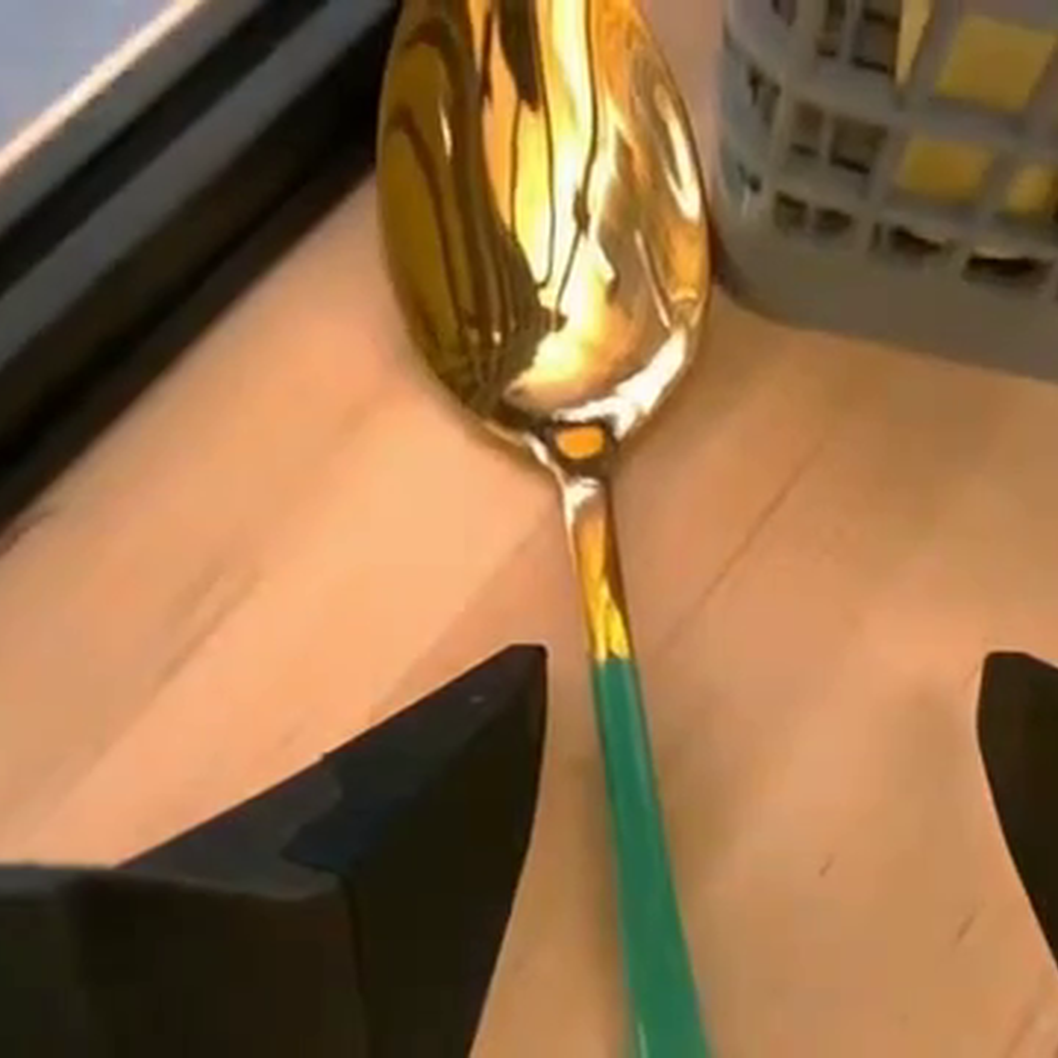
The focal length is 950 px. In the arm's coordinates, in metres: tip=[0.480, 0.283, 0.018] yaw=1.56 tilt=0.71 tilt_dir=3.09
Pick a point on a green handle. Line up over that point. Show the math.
Green handle: pixel (636, 818)
Going straight down, the gripper lands at: (748, 703)
Gap right in the picture ≈ -0.013 m
Gap up in the picture ≈ -0.013 m
Picture right, in the arm's axes = (cos(yaw), sin(yaw)) = (cos(1.56), sin(1.56)) = (0.011, 1.000)
Picture up, in the arm's axes = (-sin(yaw), cos(yaw)) = (-1.000, 0.011)
Move = gap right * picture right + gap up * picture up = -0.013 * (0.011, 1.000) + (-0.013) * (-1.000, 0.011) = (0.013, -0.013) m
Goal = tip + move = (0.480, 0.283) + (0.013, -0.013) = (0.493, 0.270) m
Length of the move = sqrt(0.013^2 + (-0.013)^2) = 0.018 m
Lined up already (within 0.02 m)? 0.018 < 0.02, so yes
